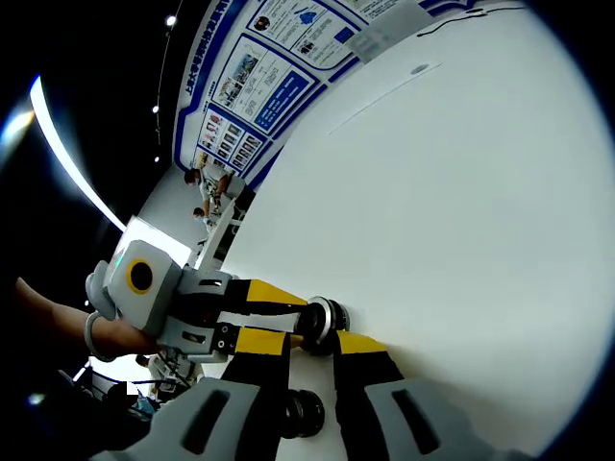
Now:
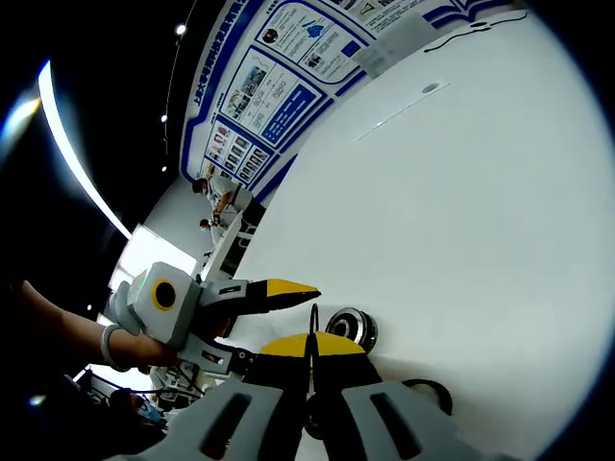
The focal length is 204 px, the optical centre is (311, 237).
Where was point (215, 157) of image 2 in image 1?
[208, 145]
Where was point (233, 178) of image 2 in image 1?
[225, 165]
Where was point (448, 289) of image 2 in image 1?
[429, 279]
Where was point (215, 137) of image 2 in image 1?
[208, 126]
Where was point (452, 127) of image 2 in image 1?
[439, 105]
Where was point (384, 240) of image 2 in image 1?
[362, 224]
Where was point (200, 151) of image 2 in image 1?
[192, 140]
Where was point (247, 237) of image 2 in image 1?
[239, 225]
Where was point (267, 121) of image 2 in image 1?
[259, 108]
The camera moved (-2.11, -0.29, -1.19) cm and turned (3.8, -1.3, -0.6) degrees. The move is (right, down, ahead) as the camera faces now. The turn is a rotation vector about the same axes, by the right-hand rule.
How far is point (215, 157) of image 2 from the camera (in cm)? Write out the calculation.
Same point in image 1: (208, 145)
Lens distortion: too large to triangulate
Estimated depth ≈ 313.4 cm
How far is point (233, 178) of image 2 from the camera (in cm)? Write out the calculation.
Same point in image 1: (225, 165)
Lens distortion: too large to triangulate
Estimated depth ≈ 353.3 cm
